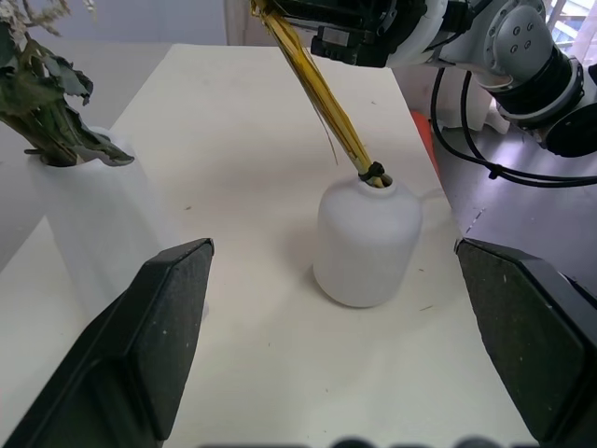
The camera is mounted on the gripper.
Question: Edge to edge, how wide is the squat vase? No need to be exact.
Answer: roughly 6 centimeters

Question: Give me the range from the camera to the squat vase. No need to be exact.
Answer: roughly 23 centimeters

